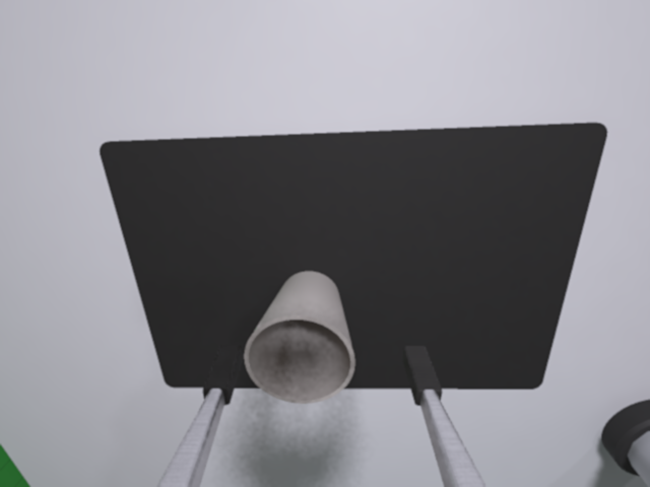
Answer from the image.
1. Which of these is closer to the viewer: the cup at [302, 345] or point [265, 58]? Format: JSON
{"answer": "point [265, 58]"}
2. Which one's further back, point [470, 444] or point [514, 216]? Format: JSON
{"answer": "point [470, 444]"}
3. Report the point-to-point distance between point [94, 456] and the cup at [302, 345]. I need it in cm. Format: JSON
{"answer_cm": 33.5}
4. Is the separation between point [621, 474] and the camera under 20cm? Format: JSON
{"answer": false}
5. Find the depth of point [94, 456]. I need it in cm. Format: JSON
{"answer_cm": 41.6}
6. closer one? point [506, 448] / point [4, 261]
Format: JSON
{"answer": "point [4, 261]"}
